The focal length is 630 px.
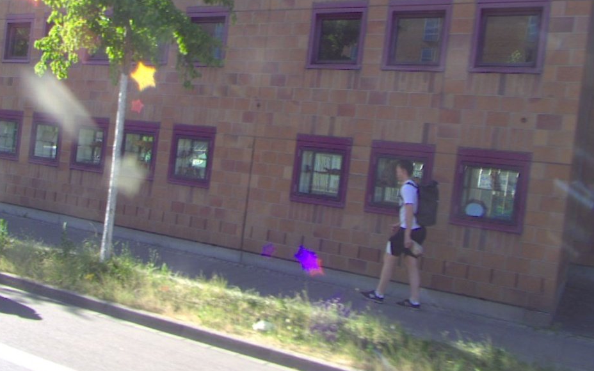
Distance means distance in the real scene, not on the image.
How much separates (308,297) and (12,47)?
9.08m

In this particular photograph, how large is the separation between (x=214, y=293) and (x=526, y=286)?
13.2 feet

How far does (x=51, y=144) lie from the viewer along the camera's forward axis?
12824 mm

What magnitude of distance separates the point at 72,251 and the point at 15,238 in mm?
1527

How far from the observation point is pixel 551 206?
855 centimetres

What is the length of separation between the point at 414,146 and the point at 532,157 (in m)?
1.49

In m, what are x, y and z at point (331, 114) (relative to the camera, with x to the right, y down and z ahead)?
(0.49, -1.03, 9.81)

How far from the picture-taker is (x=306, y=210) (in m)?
9.90

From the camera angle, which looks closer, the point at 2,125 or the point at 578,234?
the point at 578,234

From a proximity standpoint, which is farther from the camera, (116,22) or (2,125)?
(2,125)

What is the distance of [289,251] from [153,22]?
14.8 ft

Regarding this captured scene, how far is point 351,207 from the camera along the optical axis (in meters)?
9.63

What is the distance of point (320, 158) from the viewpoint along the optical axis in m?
10.1

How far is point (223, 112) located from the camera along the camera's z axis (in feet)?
34.7

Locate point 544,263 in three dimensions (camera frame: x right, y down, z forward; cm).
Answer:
(307, 95, 855)

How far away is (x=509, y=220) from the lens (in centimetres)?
901

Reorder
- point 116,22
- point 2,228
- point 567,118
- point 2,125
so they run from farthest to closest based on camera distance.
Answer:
point 2,125 > point 2,228 > point 567,118 > point 116,22

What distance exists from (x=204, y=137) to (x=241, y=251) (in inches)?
78.7

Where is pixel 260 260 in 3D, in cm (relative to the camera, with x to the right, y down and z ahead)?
(-61, 116, 1020)

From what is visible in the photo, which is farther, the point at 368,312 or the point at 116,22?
the point at 368,312

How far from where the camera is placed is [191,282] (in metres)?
8.16

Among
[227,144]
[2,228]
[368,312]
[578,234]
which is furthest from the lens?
[578,234]

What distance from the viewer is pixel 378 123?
374 inches
